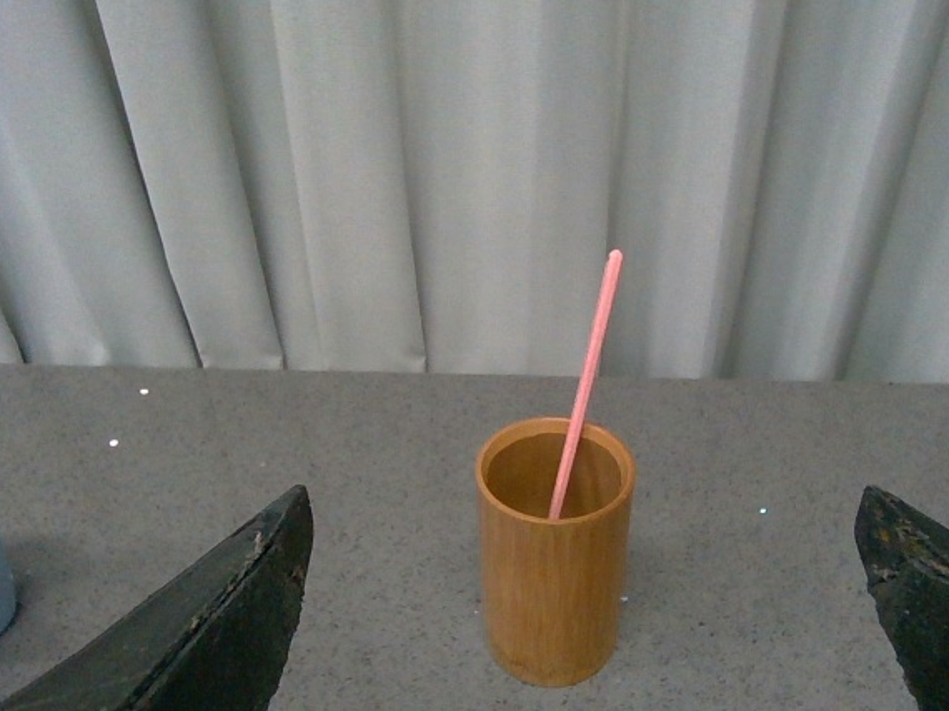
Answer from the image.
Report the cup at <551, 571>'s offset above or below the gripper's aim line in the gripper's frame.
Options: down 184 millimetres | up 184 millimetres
down 184 millimetres
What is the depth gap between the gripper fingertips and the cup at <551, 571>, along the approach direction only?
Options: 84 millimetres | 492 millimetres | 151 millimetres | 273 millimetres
151 millimetres
